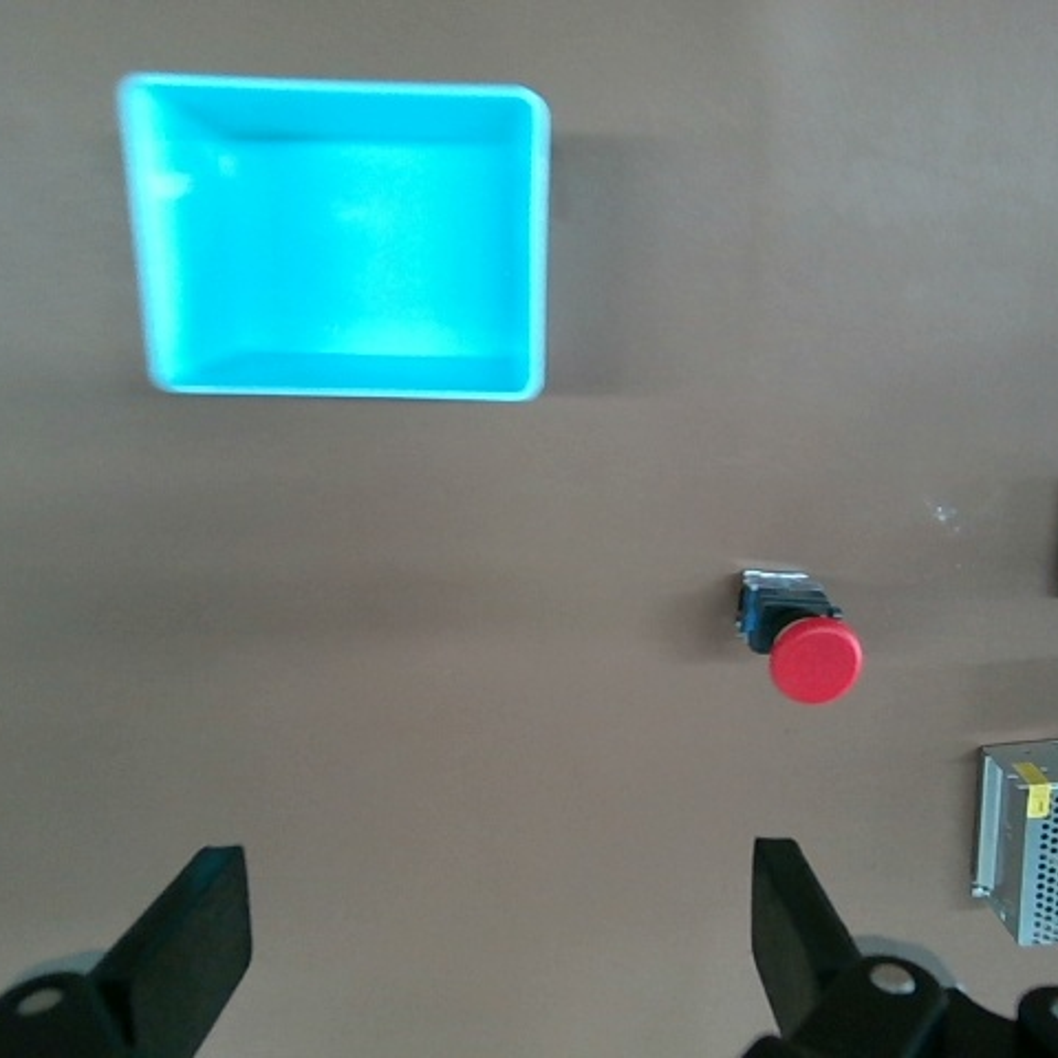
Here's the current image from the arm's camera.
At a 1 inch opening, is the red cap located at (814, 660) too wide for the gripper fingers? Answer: Yes
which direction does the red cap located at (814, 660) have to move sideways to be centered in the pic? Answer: Left
